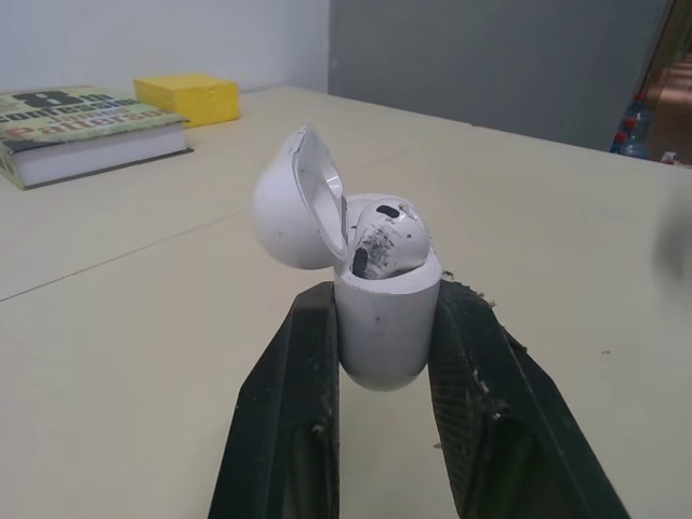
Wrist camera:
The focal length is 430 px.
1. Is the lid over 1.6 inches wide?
no
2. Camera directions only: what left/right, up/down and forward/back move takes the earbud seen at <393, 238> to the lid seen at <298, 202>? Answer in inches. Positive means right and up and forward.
-0.6, 0.2, -0.1
